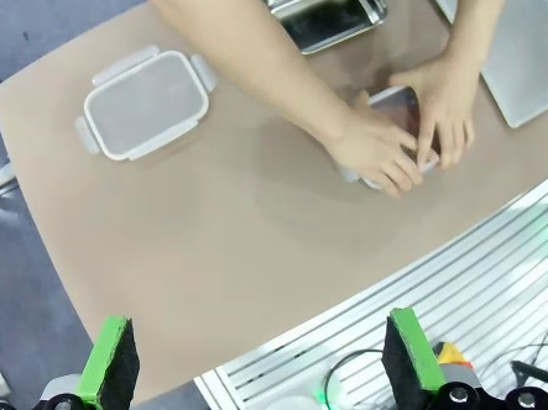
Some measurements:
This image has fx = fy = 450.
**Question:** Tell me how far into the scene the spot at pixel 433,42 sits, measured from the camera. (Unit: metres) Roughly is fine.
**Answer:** about 0.73 m

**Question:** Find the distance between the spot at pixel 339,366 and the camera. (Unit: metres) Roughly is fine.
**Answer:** about 0.81 m

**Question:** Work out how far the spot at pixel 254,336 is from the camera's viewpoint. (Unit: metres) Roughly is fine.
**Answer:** about 0.68 m

